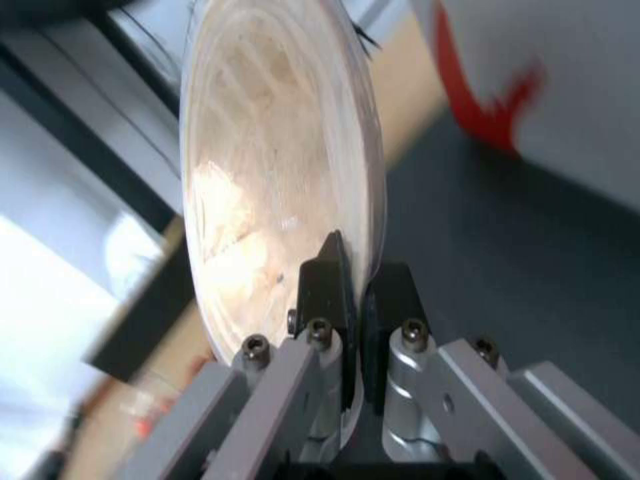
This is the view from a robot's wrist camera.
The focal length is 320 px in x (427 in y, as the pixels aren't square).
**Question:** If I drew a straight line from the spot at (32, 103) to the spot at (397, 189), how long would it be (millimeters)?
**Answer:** 669 millimeters

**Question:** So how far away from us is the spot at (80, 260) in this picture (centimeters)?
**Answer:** 60.5 centimeters

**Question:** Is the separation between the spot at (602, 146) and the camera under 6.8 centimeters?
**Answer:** nope

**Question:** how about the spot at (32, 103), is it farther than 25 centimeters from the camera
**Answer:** yep

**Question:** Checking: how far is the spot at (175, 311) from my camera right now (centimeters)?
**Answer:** 52.5 centimeters

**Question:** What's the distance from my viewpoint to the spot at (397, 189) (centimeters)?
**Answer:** 31.2 centimeters

